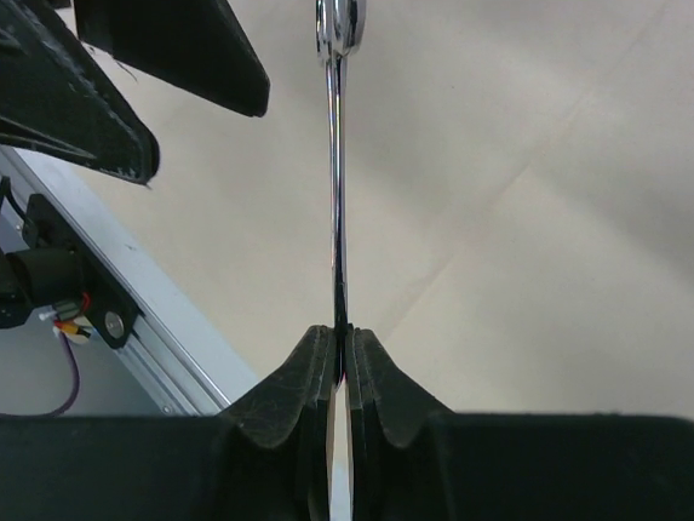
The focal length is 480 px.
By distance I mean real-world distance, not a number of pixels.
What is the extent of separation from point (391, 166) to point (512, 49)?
0.319 feet

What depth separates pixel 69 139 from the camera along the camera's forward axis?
0.110 m

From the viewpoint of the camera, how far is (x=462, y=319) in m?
0.311

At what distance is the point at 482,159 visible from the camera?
0.935 feet

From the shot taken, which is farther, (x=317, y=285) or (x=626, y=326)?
(x=317, y=285)

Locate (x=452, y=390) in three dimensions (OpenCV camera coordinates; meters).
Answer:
(0.072, 0.089, 0.324)

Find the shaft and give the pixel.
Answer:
(337,188)

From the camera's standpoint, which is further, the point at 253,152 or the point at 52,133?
the point at 253,152

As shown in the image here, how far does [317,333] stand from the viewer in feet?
0.426

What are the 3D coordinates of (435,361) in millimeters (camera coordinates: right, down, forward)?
(61, 69, 326)

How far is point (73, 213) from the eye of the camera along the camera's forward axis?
20.26 inches

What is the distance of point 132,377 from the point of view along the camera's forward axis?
0.521 metres

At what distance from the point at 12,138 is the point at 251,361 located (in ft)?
1.072

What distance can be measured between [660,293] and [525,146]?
0.107 m

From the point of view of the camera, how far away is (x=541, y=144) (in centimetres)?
26.7

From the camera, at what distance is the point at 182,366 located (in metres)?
0.471

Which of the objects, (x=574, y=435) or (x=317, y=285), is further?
(x=317, y=285)

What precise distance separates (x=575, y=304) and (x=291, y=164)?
21.4cm
